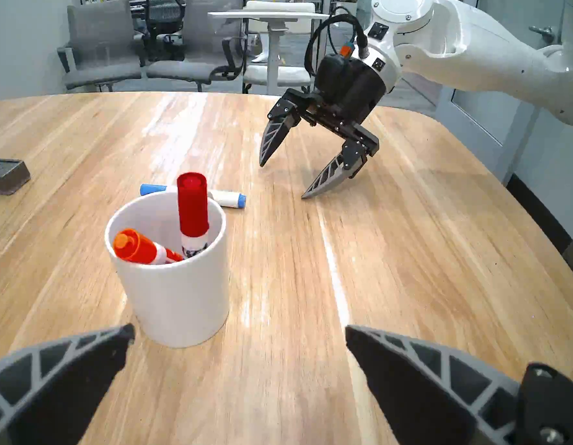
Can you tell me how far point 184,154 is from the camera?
48.5 centimetres

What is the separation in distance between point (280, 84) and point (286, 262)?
6.042 feet

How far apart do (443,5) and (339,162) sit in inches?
9.09

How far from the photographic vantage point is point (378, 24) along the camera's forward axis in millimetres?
376

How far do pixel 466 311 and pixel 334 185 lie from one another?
7.86 inches

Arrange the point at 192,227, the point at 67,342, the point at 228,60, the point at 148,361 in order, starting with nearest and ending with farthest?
the point at 67,342, the point at 192,227, the point at 148,361, the point at 228,60

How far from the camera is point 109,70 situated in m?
1.916

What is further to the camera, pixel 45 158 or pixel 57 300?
pixel 45 158

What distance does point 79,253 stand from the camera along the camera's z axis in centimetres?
30.2

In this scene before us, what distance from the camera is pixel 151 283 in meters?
0.183

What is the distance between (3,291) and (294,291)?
0.953 ft

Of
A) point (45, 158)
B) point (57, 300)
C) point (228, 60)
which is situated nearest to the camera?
point (57, 300)

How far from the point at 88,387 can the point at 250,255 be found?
0.836 feet

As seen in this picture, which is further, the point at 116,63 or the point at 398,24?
the point at 116,63

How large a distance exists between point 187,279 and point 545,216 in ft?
6.946

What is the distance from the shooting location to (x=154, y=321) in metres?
0.212

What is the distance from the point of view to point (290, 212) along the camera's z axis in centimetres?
38.7

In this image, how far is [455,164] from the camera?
537mm

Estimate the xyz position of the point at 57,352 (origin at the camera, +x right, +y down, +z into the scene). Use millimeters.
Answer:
(-59, 34, 69)

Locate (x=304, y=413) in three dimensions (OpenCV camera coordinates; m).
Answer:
(0.015, 0.133, 0.209)

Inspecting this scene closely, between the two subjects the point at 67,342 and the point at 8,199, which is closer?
the point at 67,342

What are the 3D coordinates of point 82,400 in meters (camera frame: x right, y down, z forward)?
(-0.052, 0.046, 0.067)

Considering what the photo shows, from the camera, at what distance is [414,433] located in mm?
74
